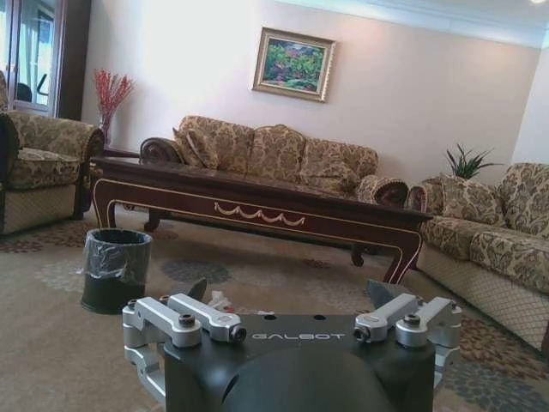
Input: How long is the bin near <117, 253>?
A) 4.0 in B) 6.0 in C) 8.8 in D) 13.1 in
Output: D) 13.1 in
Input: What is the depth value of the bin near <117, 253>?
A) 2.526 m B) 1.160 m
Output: B) 1.160 m
